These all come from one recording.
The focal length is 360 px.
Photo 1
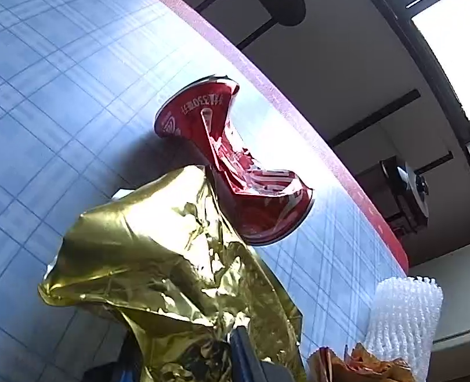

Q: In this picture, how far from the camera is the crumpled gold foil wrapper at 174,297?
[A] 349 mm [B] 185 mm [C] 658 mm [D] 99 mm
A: [D] 99 mm
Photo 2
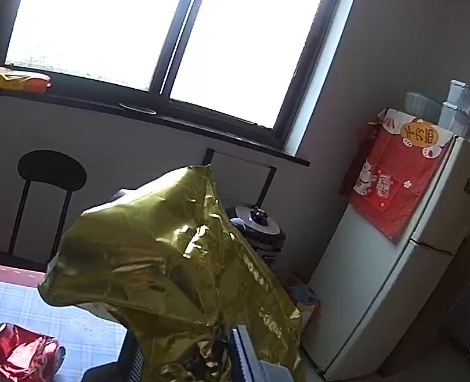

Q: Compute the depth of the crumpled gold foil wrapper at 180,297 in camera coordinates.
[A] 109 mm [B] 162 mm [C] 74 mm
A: [A] 109 mm
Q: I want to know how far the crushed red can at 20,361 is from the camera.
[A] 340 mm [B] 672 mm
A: [A] 340 mm
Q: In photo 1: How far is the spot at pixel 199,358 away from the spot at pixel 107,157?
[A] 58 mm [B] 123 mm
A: [B] 123 mm
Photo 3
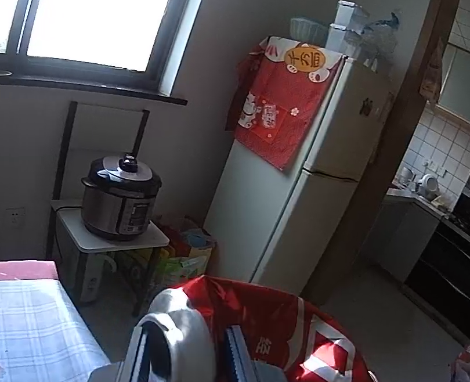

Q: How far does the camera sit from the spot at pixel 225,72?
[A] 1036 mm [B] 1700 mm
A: [B] 1700 mm
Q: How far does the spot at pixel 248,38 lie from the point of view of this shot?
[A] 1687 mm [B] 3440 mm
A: [A] 1687 mm
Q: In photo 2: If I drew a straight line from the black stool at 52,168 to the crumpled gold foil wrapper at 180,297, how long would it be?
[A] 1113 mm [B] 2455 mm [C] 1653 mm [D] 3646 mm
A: [A] 1113 mm
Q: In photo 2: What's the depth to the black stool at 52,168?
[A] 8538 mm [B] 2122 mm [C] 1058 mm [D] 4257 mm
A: [C] 1058 mm
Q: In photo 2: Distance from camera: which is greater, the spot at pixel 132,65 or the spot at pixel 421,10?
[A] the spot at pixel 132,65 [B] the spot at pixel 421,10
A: [B] the spot at pixel 421,10
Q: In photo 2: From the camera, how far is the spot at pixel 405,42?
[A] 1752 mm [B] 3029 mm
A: [A] 1752 mm
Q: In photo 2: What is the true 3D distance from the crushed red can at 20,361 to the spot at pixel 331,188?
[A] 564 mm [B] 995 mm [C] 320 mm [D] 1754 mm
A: [D] 1754 mm
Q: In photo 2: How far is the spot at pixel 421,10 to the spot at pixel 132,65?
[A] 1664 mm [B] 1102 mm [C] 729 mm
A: [A] 1664 mm
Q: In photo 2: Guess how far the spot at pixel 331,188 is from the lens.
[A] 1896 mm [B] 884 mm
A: [A] 1896 mm
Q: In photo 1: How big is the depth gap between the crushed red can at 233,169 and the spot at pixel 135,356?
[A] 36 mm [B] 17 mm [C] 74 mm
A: [C] 74 mm
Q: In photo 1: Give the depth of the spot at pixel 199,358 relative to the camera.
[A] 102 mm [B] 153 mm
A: [A] 102 mm
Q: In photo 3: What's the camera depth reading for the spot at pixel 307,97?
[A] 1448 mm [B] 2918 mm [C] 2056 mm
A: [A] 1448 mm
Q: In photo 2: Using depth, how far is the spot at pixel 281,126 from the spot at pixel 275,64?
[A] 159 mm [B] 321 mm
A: [B] 321 mm
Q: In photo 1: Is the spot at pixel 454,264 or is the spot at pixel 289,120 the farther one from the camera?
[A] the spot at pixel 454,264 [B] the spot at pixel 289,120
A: [A] the spot at pixel 454,264
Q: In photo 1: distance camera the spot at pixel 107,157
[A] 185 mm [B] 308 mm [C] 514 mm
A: [A] 185 mm
